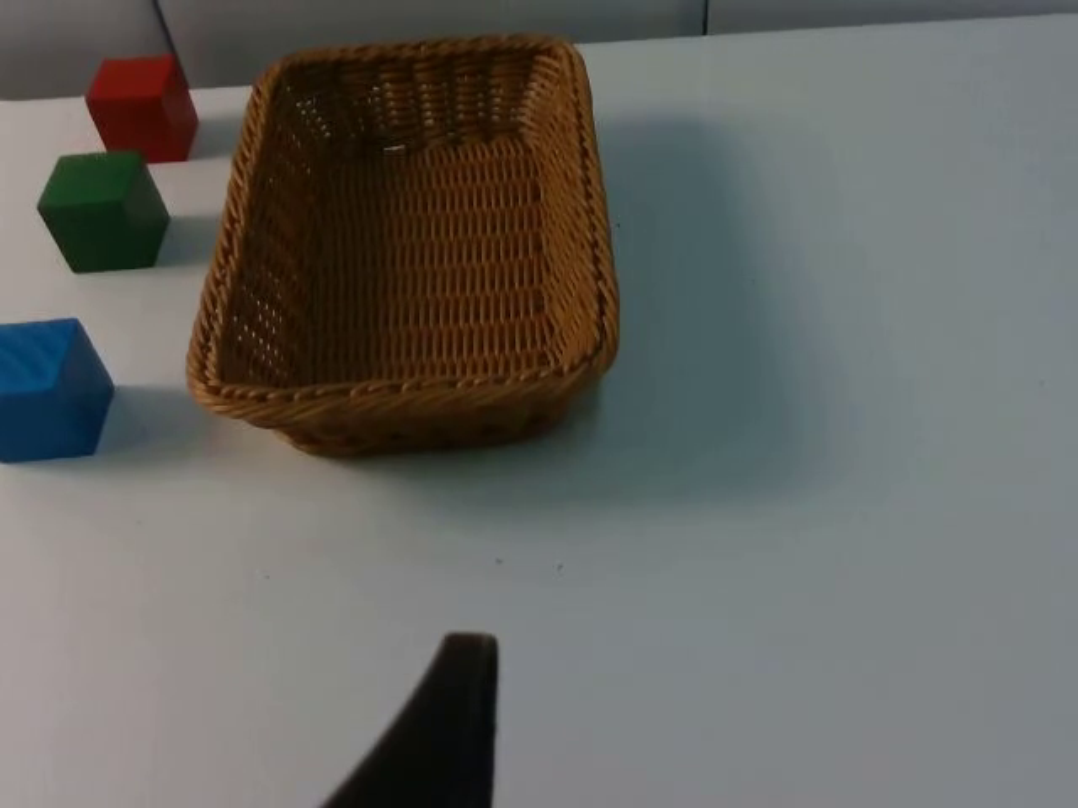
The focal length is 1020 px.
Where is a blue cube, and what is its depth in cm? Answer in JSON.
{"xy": [51, 388], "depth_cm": 48.6}
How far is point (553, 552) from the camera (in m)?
0.465
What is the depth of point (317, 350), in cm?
55.6
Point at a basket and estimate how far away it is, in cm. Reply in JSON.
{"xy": [413, 236], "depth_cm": 61.4}
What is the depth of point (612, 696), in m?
0.418
